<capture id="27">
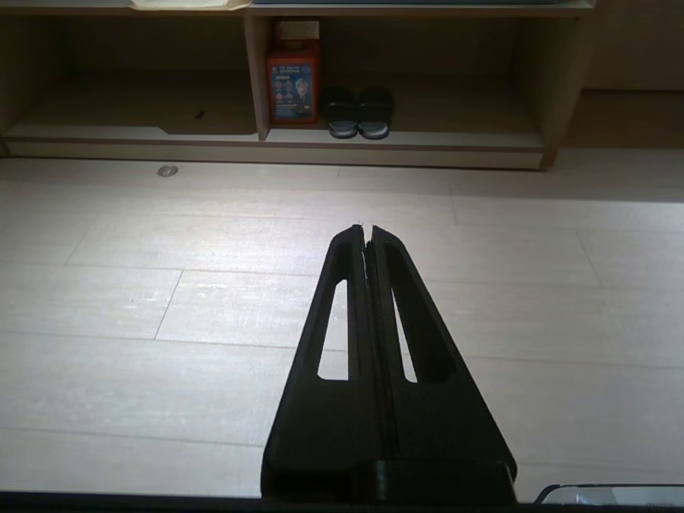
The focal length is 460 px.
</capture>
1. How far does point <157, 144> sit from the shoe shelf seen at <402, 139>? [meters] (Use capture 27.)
approx. 0.71m
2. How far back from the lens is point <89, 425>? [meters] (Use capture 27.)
approx. 0.77m
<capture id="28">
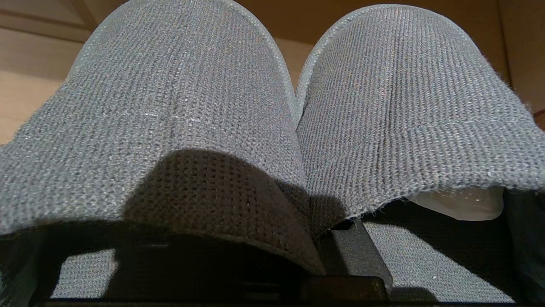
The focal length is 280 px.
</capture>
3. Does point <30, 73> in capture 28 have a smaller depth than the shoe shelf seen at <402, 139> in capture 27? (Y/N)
Y
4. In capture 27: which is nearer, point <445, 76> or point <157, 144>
point <157, 144>
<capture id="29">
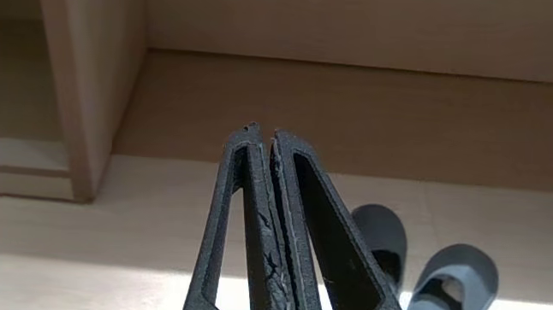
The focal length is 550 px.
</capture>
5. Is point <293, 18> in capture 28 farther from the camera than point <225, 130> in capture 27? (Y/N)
N
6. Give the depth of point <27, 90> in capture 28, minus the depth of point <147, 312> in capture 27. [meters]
-0.27m
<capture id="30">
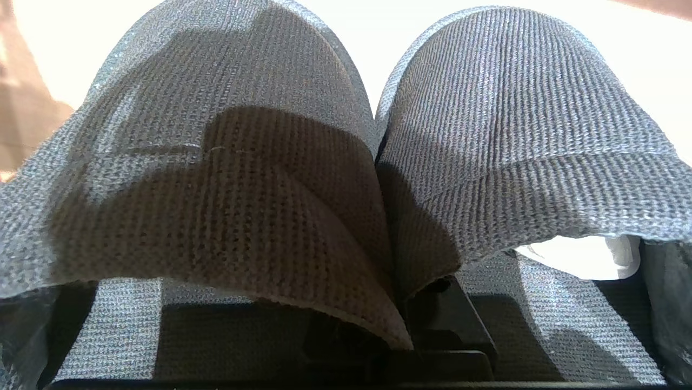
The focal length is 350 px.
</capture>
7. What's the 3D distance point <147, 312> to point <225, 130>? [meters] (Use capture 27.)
approx. 0.63m
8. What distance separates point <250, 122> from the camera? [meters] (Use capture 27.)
approx. 1.38m
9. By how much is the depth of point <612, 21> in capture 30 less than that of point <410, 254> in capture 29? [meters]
0.54m
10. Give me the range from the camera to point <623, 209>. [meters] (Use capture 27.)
approx. 1.21m
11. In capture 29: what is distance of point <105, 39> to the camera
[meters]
approx. 0.93m
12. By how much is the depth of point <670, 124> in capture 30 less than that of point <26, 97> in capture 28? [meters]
0.22m
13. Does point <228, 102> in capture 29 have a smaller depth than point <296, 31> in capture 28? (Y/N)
N
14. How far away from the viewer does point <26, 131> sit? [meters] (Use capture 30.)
approx. 0.45m
